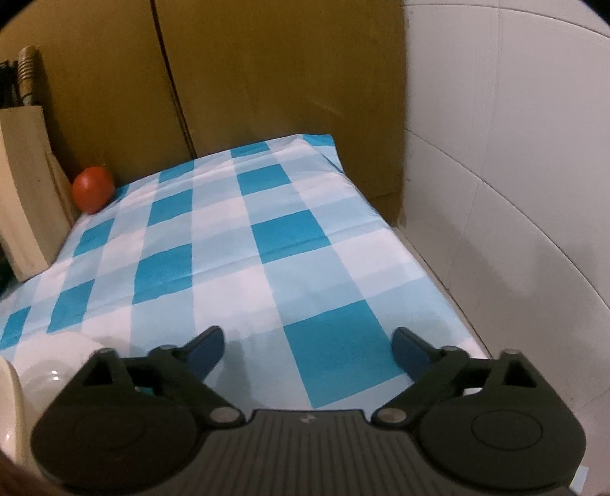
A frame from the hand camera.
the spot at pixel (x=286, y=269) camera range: 20.5 cm
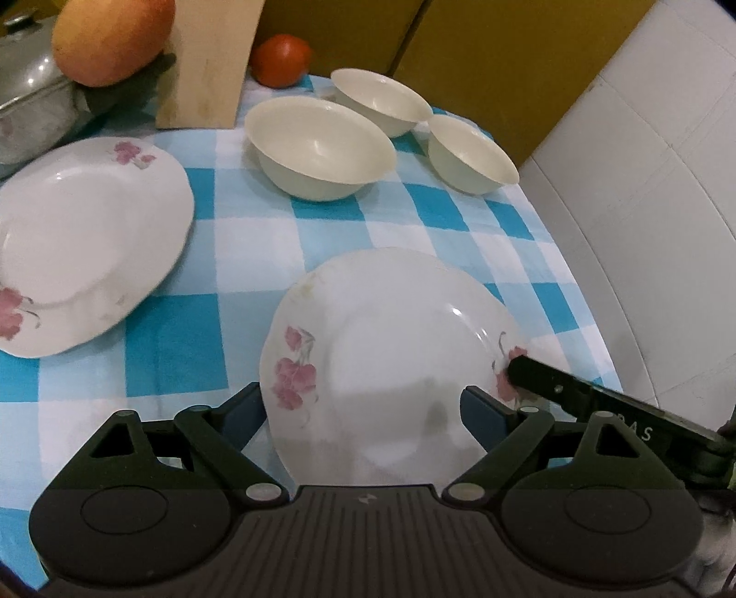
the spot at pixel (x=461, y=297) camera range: 19.9 cm
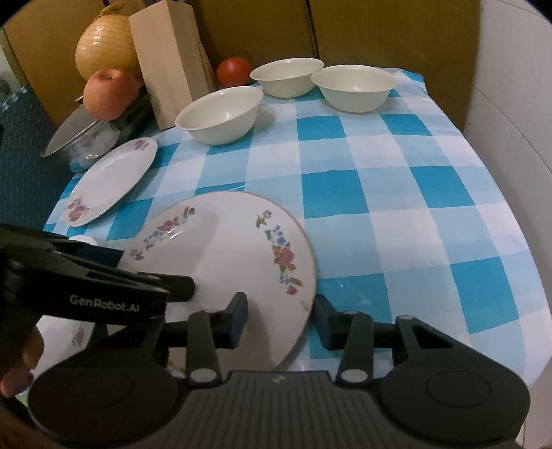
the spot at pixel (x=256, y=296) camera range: 17.2 cm
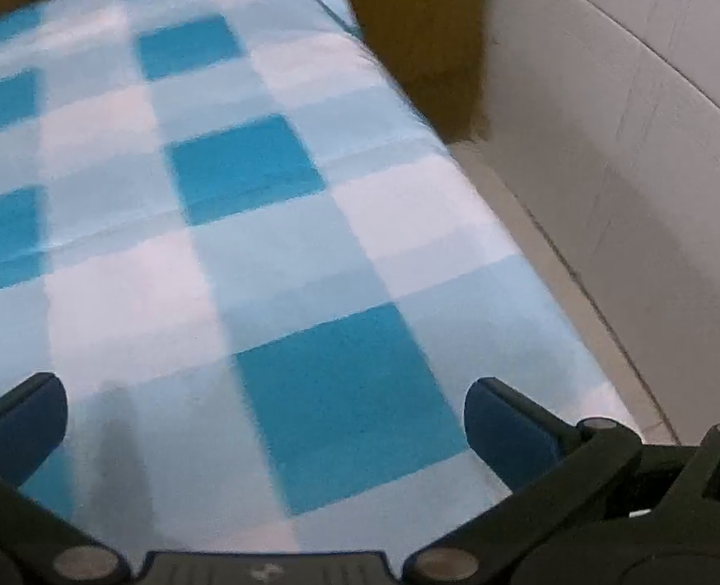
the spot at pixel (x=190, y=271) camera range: 20.5 cm
